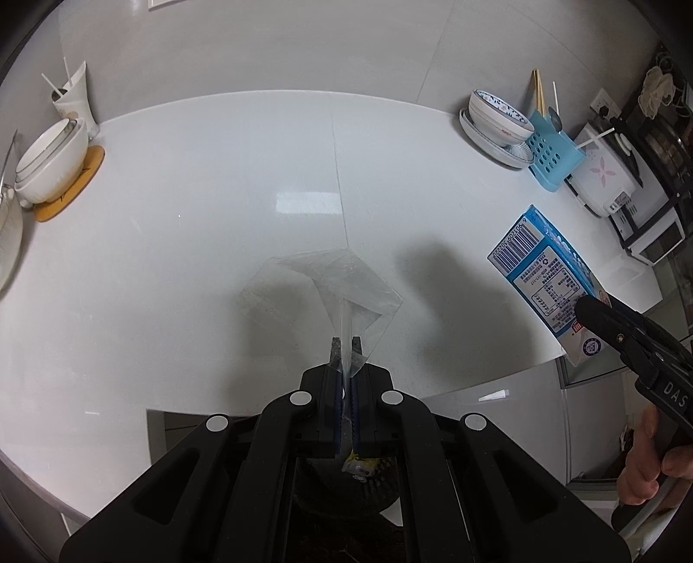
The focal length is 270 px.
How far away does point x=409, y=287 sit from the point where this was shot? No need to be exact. about 27 centimetres
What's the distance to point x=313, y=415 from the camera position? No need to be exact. about 7 centimetres
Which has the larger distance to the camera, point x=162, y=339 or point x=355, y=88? point x=355, y=88
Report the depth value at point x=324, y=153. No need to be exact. about 34 centimetres
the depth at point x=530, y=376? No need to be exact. about 116 centimetres
